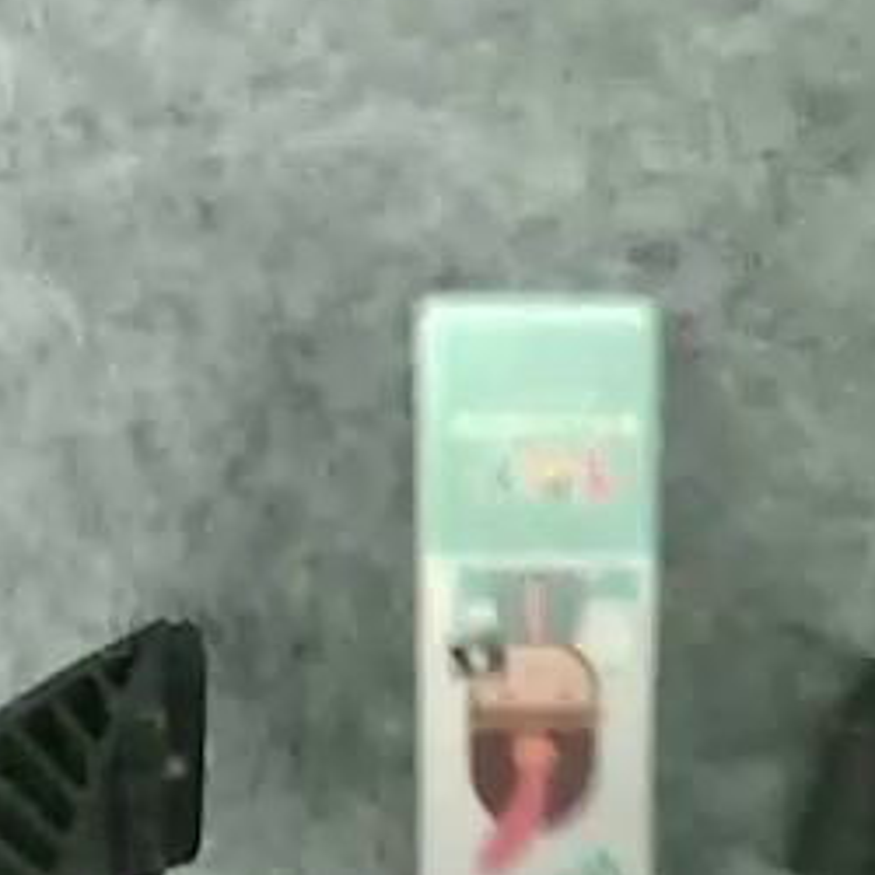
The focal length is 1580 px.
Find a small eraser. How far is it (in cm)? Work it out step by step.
Position in the image: (537, 386)
Edges: (418, 712), (652, 712)
Apparent span = 652 - 418 = 234 px
Actual span: about 1.7 cm
Distance = focal length * actual span / apparent span = 1580 * 1.7 / 234 = 11.5 cm
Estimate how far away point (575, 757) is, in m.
0.117
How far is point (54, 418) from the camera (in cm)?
12.6
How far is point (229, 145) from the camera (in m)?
0.123
